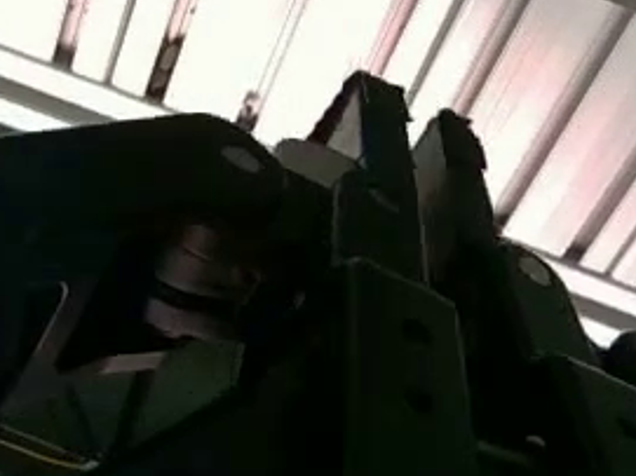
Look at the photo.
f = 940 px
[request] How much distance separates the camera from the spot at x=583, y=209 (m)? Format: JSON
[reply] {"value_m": 0.41}
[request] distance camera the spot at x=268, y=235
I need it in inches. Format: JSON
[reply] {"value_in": 4}
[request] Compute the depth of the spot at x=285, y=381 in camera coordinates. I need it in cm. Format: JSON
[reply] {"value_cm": 9}
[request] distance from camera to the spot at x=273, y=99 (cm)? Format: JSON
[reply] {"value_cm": 39}
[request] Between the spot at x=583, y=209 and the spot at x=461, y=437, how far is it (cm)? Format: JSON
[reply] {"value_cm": 34}
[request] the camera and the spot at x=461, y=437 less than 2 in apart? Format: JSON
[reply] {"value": false}
